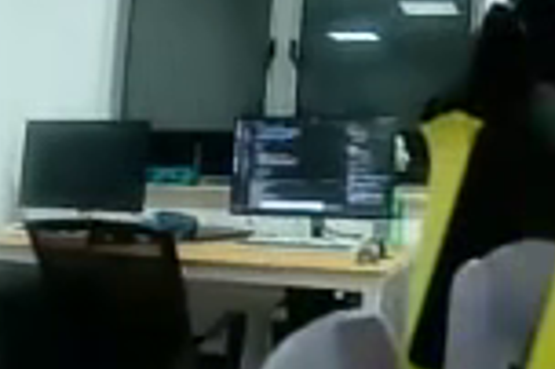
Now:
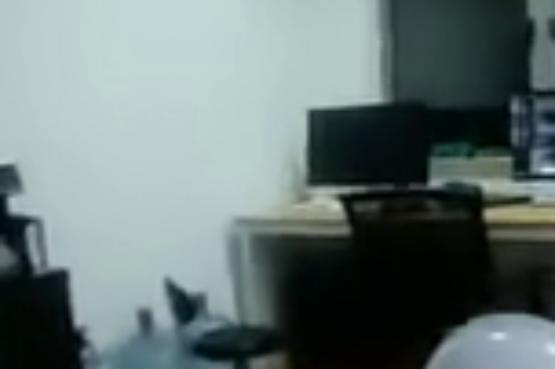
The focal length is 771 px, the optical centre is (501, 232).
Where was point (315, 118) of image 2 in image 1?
[34, 131]
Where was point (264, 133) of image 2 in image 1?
out of view
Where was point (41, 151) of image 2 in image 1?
out of view
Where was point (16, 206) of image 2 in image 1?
out of view
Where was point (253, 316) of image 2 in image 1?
out of view
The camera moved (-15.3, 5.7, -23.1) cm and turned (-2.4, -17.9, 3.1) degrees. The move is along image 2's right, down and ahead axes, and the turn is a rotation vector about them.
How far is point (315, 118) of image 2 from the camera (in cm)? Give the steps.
In image 1: (34, 131)
Lens distortion: too large to triangulate
Depth by eye ≈ 318.2 cm
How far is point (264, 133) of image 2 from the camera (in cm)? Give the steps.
In image 1: out of view, so can't triangulate
Depth by eye ≈ 311.9 cm
